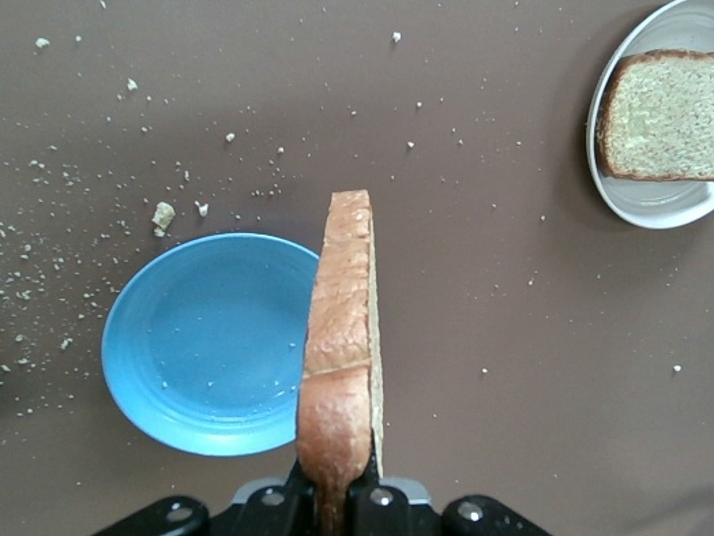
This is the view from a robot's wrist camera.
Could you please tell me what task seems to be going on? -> The gripper seems to be moving a slice of bread between plates.
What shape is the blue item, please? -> Round, like a disc
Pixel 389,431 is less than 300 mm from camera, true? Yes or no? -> No
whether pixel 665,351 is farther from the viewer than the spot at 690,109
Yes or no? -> Yes
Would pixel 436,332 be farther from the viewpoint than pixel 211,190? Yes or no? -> Yes
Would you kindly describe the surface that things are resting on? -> It is a plain brownish-grey surface scattered with crumbs.
